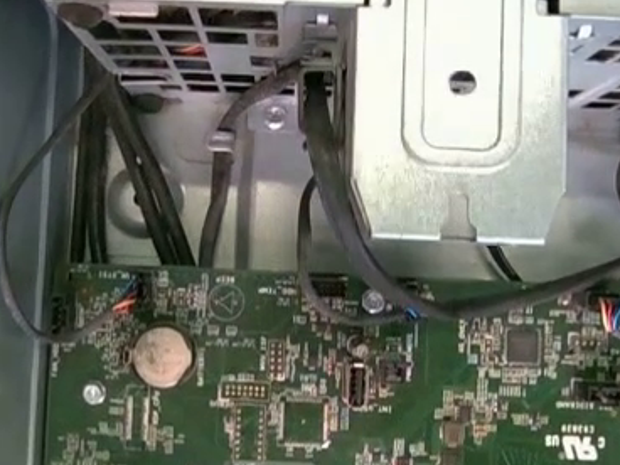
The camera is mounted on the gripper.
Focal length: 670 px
> I'd like to know the distance between the point at [86, 445] and the point at [130, 90]. Use inches. Roughly is fine. Don't use digits.
five inches
> distance from camera to the point at [14, 440] (inches)? Roughly is fine. Don't use digits.
eight inches
> Check whether the distance from the camera to the point at [555, 192] exceeds 10 inches.
no
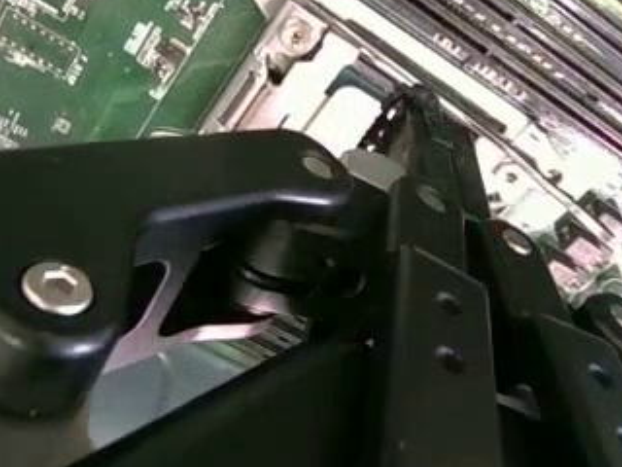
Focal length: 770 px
> I'd like to know the distance between the point at [47, 360] and the point at [378, 179]. Use inches. Roughly is fine. Don't use digits.
three inches
> distance from camera to the point at [47, 360] (inches)? Roughly is fine. Don't use digits.
three inches
> Check whether the distance from the camera to the point at [416, 45] exceeds 11 inches.
no
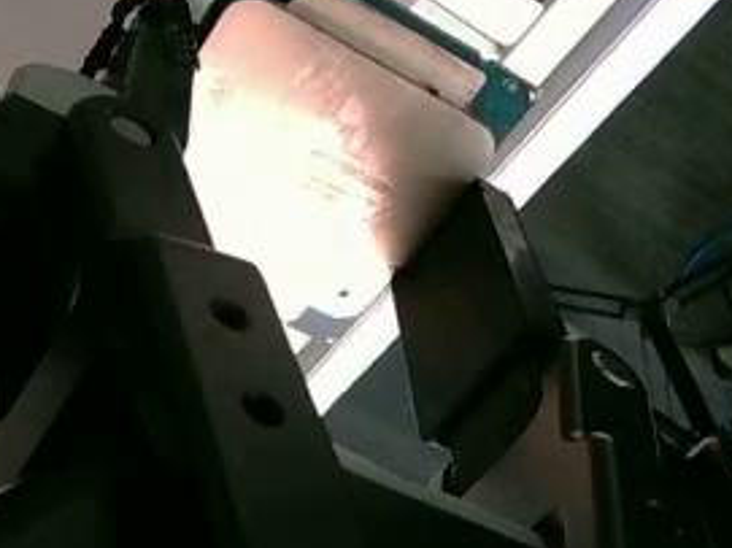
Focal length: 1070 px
> I'd like to know the distance between the point at [606, 184] and the point at [563, 12]. Use inches. Roughly is fine. Don't use digits.
forty-two inches
> distance from camera to the point at [606, 184] (inches)? Roughly is fine. Don't use digits.
fifty-two inches
> Check whether the distance from the camera to the point at [595, 352] exceeds 8.1 inches.
no
